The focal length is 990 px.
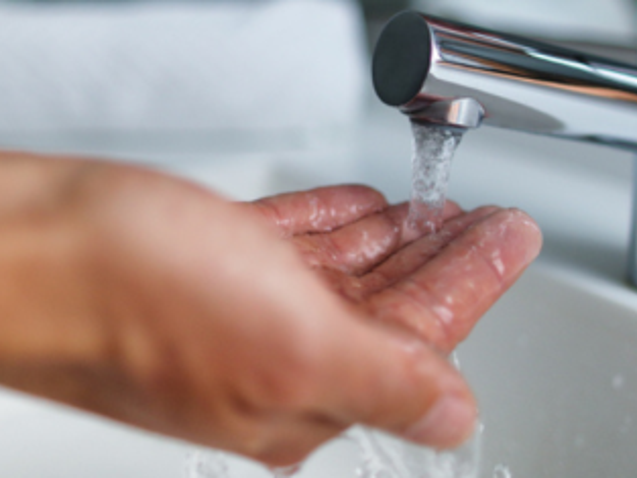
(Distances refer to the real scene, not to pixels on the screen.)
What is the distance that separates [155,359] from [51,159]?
0.21 ft

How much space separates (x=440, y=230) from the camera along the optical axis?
44 cm

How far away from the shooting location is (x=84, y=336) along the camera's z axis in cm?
27

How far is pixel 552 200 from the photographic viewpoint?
637mm

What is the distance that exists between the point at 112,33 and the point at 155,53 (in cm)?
4

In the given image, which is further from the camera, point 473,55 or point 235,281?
point 473,55

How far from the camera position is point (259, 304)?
0.27 m

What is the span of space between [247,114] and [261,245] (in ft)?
1.66

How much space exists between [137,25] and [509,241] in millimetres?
455

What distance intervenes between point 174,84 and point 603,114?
42 cm

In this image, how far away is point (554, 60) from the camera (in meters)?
0.38

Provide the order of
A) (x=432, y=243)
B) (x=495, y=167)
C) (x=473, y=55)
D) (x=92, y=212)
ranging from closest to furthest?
(x=92, y=212)
(x=473, y=55)
(x=432, y=243)
(x=495, y=167)

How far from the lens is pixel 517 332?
0.53 m

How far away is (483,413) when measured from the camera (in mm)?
541

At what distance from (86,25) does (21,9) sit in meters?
0.08

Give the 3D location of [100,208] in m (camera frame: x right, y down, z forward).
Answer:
(-0.06, -0.01, 0.26)

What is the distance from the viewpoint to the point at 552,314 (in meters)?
0.51

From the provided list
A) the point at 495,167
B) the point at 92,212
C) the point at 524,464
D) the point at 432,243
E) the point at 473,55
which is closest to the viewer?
the point at 92,212

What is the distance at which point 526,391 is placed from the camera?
0.52m

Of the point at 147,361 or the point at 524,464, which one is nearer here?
the point at 147,361

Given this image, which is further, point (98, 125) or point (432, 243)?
point (98, 125)

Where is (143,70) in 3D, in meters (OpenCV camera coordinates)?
(-0.14, -0.13, 0.76)

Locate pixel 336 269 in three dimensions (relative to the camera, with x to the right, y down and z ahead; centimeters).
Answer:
(1, 1, 43)
